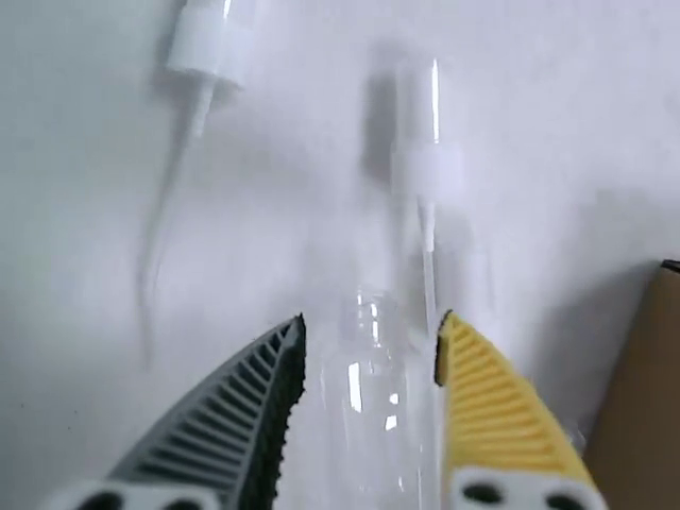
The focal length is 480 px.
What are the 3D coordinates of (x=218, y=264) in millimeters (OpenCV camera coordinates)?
(-40, 4, 171)

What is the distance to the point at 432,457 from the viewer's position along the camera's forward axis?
0.20 metres

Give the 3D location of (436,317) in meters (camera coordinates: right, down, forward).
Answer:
(0.038, 0.024, 0.177)

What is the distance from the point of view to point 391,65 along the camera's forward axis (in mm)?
155

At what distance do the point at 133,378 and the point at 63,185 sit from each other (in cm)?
7.4

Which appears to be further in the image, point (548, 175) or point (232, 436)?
point (548, 175)

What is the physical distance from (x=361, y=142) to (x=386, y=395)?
96mm

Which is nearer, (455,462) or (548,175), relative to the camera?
(455,462)

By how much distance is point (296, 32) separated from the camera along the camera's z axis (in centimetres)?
15.1

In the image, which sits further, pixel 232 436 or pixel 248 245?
pixel 248 245

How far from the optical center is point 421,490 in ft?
0.66

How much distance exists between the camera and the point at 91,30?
14.9 centimetres

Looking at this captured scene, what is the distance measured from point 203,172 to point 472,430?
11.6cm

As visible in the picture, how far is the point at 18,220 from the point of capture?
0.540 feet

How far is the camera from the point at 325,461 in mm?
195

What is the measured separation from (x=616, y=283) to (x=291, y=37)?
0.14 m

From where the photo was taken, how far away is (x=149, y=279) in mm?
172

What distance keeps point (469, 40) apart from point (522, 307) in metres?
0.10

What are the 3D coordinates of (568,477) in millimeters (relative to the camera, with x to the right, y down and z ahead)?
(38, 36, 78)

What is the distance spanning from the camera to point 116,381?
0.599 ft

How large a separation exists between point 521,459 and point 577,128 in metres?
0.12
